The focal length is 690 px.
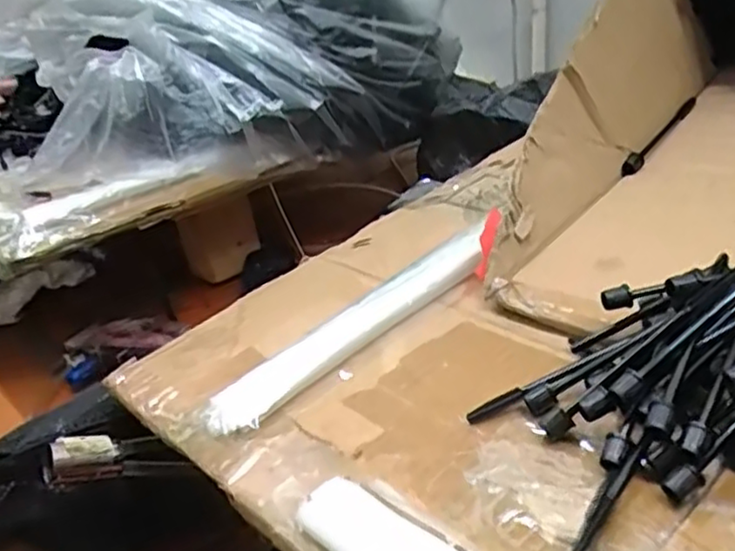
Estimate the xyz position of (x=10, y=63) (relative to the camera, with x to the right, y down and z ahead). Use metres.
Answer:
(-0.512, -0.303, 0.989)

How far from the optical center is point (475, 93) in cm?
74.4

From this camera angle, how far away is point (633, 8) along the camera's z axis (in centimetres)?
46.1

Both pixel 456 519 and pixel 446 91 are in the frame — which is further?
pixel 446 91

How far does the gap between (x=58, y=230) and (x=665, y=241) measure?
453 millimetres

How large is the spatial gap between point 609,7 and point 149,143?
378mm

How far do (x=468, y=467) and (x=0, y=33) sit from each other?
99.0 cm

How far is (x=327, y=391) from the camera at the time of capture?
0.336 m

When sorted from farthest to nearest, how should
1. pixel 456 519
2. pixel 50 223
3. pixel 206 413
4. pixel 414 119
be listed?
pixel 414 119 > pixel 50 223 > pixel 206 413 > pixel 456 519

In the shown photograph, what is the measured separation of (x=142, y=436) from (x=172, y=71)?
1.143 feet

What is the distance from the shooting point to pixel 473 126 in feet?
2.287

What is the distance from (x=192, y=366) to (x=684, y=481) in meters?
0.255

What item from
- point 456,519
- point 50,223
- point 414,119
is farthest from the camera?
point 414,119

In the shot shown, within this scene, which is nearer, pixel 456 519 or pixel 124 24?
pixel 456 519

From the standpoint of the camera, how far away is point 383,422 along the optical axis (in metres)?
0.308

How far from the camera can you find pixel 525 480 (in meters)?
0.261

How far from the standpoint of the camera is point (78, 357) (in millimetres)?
623

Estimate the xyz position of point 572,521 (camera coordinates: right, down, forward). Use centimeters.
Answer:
(7.1, 8.5, 23.9)

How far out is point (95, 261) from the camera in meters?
0.793

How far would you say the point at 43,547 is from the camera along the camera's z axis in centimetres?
43.9

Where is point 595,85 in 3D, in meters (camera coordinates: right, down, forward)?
(0.146, -0.122, 0.443)

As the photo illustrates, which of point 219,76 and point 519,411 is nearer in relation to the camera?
point 519,411

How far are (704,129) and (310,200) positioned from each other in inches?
22.09
